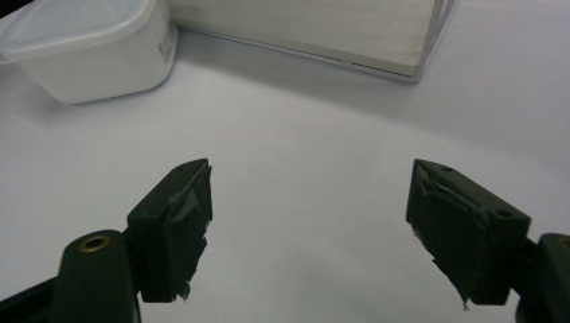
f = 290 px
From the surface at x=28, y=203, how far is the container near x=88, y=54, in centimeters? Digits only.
12.1
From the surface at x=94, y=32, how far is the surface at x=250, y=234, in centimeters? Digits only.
18.9
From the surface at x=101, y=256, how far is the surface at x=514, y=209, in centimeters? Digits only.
9.1
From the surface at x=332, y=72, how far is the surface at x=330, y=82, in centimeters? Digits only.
1.4
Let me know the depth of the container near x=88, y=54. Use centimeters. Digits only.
22.8
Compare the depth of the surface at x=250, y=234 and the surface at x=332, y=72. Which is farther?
surface at x=332, y=72
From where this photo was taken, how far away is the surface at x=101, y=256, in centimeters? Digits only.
6.1
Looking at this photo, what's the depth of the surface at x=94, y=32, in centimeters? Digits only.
21.6
